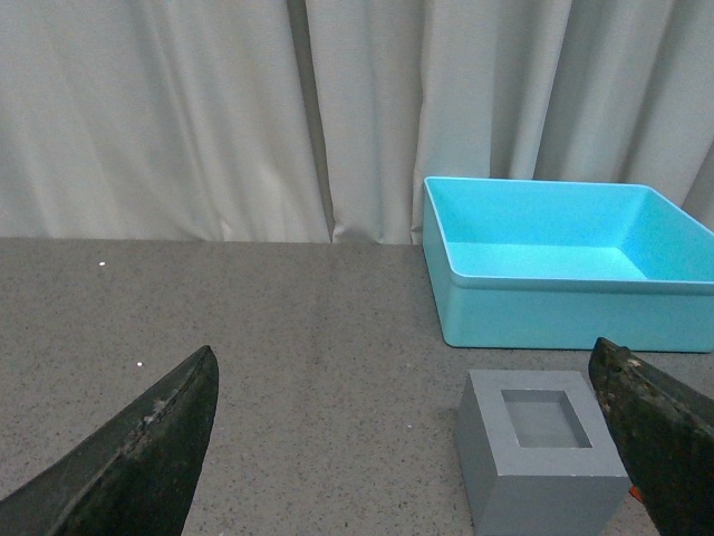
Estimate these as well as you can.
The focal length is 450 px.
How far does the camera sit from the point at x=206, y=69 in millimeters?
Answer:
about 531 mm
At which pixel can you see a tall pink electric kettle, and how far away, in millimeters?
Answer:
no tall pink electric kettle visible
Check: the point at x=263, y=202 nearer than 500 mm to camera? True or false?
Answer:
false
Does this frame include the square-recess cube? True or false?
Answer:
true
